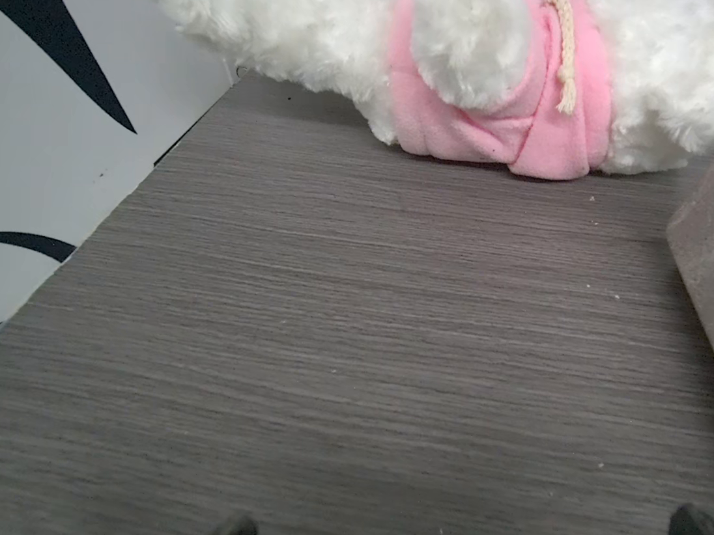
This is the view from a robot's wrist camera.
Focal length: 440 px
In this image, the depth of pixel [454, 39] is roughly 187 millimetres.
In this image, the depth of pixel [644, 483] is roughly 139 millimetres.
In this image, the depth of pixel [648, 256] is roughly 203 millimetres.
In this image, the depth of pixel [23, 351] is roughly 223 millimetres.
